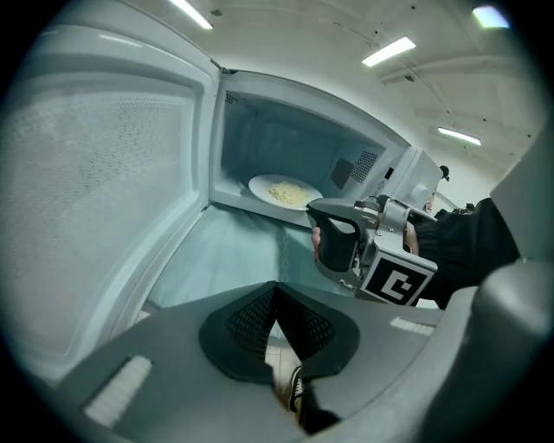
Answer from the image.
Say how much deeper the surface at (357, 152) sits than the surface at (177, 202). Answer in a sentence. Answer: The camera's distance to the surface at (357, 152) is greater than its distance to the surface at (177, 202) by 93 millimetres.
Give the depth of the surface at (282, 215) relative to the camera. Tell me briefly. Answer: The depth of the surface at (282, 215) is 272 millimetres.
Is the surface at (278, 233) further away from the camera than the surface at (325, 225)? Answer: Yes
Next, the distance between the surface at (177, 202) and the surface at (162, 272). Answer in a sentence. Answer: distance from the surface at (177, 202) to the surface at (162, 272) is roughly 101 millimetres
